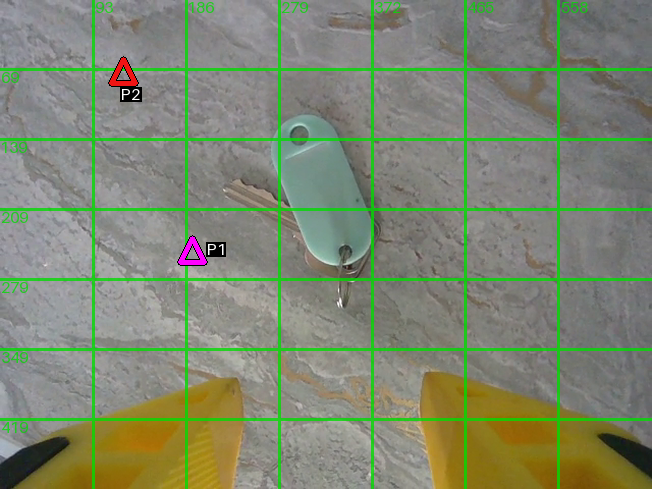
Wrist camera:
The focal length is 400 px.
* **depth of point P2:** 133 millimeters
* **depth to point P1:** 138 millimeters
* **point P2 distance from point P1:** 64 millimeters
